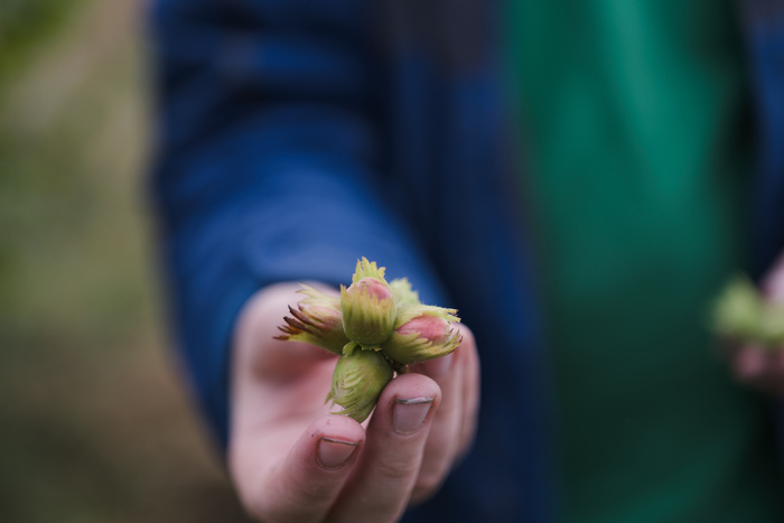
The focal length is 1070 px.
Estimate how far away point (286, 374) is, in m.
0.391
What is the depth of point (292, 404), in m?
0.384
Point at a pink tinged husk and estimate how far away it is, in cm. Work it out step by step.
Location: (421, 334)
Opposite edges: (381, 349), (459, 319)
Span in pixels = √((459 − 381)² + (349 − 319)²) = 84 px
True span ≈ 2.5 cm
Depth = focal length × true span / span in pixels = 1070 × 2.5 / 84 = 31.8 cm
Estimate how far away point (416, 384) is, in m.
0.309
